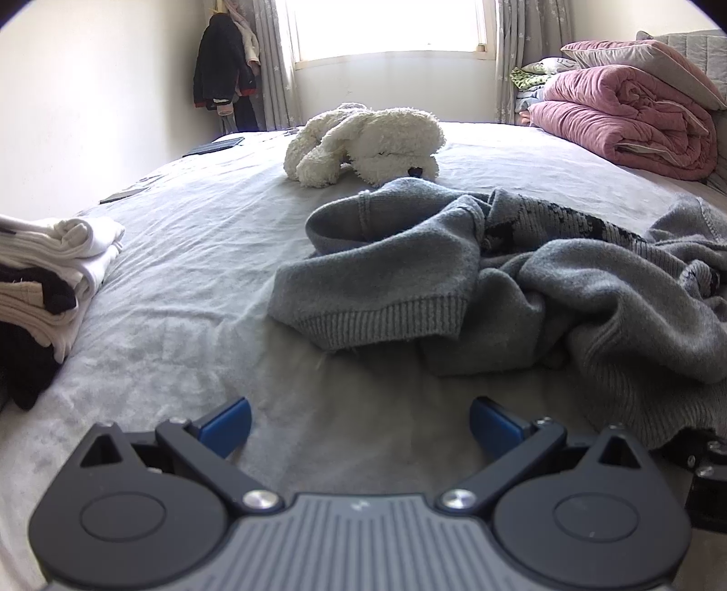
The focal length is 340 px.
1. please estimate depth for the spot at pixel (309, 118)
About 224 cm
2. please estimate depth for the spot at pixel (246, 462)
About 13 cm
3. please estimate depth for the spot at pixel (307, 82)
About 207 cm
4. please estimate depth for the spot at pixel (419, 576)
About 4 cm
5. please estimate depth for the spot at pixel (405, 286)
About 16 cm
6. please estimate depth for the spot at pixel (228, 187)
About 54 cm
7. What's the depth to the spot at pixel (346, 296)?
About 18 cm
